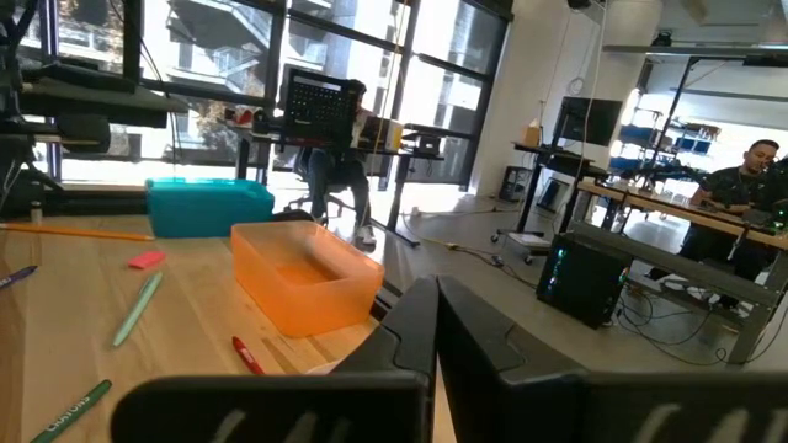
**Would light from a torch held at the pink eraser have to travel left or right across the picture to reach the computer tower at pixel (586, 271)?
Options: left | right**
right

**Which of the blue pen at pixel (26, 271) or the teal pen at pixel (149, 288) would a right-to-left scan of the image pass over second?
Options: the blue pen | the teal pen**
the blue pen

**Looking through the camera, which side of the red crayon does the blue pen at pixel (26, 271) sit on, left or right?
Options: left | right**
left

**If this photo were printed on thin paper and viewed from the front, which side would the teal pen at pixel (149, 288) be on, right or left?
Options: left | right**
left

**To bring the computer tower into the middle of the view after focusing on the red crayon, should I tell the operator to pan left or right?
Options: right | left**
right

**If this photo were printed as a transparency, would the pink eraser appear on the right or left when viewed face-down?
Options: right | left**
right

